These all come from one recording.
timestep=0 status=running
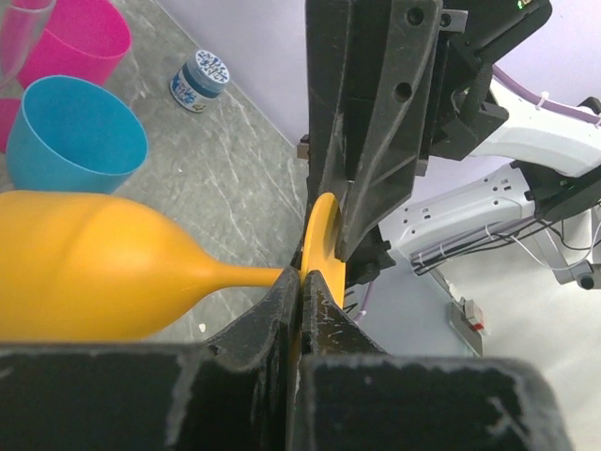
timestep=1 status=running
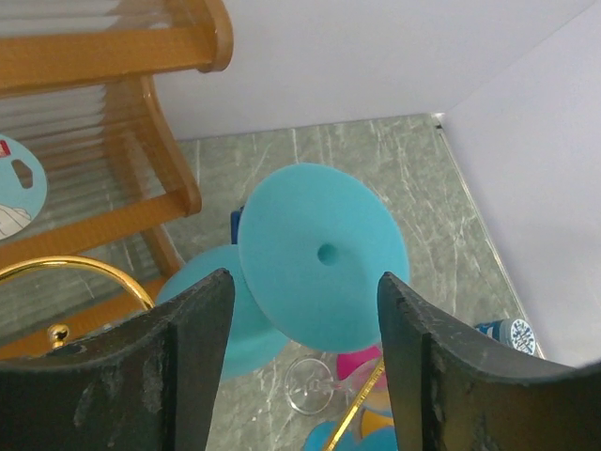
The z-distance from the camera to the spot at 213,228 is 499 millimeters.
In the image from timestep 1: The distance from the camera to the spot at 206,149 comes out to 529 millimeters.
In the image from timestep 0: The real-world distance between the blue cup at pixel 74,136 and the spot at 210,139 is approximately 298 millimeters.
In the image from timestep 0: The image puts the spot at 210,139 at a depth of 632 millimeters.
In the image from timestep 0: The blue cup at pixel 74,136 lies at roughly 343 millimeters from the camera.
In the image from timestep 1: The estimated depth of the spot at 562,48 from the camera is 615 millimeters.
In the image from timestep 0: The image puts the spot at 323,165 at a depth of 185 millimeters.
